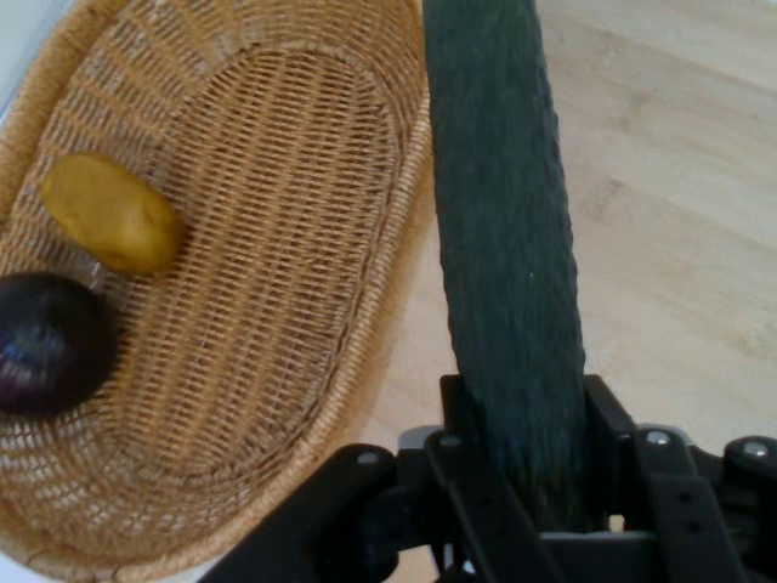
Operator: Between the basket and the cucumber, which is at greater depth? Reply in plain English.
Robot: That would be the basket.
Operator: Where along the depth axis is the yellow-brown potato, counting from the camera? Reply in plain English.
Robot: Looks like 40.2cm.
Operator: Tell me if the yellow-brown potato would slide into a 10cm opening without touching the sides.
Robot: Yes
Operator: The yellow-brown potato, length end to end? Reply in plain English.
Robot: Maybe 8.8cm.
